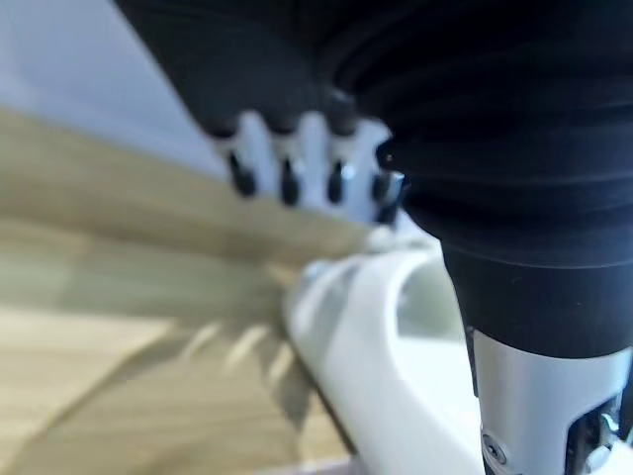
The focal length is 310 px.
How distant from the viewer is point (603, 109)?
4.8 centimetres

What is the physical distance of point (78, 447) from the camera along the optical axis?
130mm

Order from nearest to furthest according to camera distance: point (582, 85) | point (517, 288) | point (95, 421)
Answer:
point (582, 85), point (517, 288), point (95, 421)

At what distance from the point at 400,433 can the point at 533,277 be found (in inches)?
5.49

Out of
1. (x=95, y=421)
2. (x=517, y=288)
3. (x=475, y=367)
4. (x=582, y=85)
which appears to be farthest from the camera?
(x=95, y=421)

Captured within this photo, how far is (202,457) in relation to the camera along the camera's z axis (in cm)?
15.2

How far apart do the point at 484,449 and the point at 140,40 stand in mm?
169

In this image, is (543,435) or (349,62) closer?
(349,62)

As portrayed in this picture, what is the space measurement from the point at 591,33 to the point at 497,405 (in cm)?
9.4

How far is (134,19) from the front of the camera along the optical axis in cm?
6.9

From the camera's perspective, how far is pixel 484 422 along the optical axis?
0.106m

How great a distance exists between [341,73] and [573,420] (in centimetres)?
10.8

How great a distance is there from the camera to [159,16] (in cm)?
6.9

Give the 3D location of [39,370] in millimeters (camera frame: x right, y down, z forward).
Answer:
(-132, 53, 143)

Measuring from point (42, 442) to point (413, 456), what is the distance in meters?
0.171

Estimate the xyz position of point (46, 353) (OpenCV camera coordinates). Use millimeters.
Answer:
(-135, 48, 150)

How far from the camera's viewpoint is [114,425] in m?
0.144

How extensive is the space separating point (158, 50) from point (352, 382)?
7.39 inches

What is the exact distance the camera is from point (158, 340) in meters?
0.187

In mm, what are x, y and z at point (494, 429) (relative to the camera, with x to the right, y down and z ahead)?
(55, 56, 100)

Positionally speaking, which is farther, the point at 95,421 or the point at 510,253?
the point at 95,421

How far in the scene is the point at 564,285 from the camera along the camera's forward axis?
6.9 cm

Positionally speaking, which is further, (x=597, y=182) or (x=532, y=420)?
(x=532, y=420)
